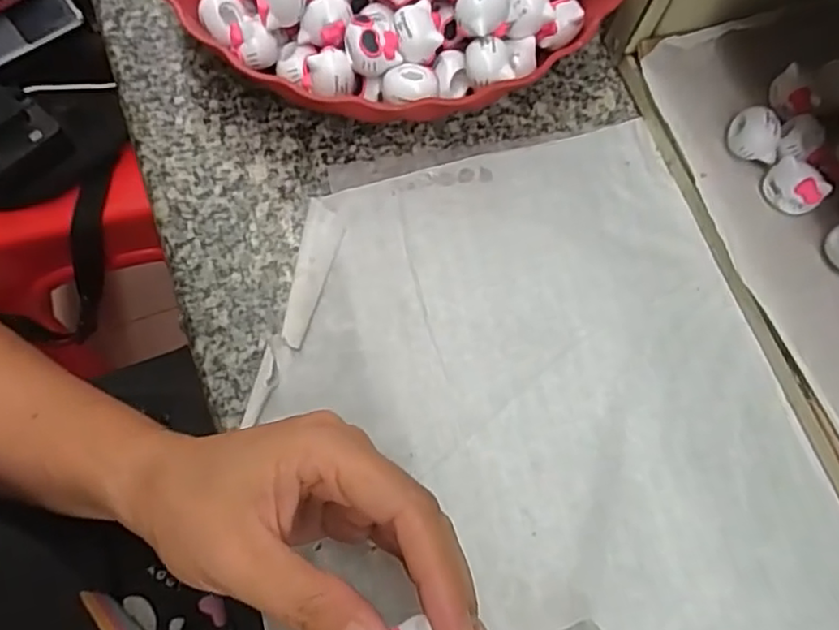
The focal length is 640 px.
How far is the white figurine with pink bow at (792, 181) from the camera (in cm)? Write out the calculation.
Edge pixels: (771, 166), (816, 207)
Physical size ~ 2.8 cm
Size in the image = sqrt((816 - 771)**2 + (207 - 166)**2) = 61 px
Depth = focal length * physical size / size in the image = 640 * 2.8 / 61 = 29.4 cm
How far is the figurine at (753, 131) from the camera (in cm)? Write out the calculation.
Edge pixels: (762, 105), (763, 163)
Physical size ~ 2.7 cm
Size in the image = sqrt((763 - 762)**2 + (163 - 105)**2) = 58 px
Depth = focal length * physical size / size in the image = 640 * 2.7 / 58 = 29.8 cm
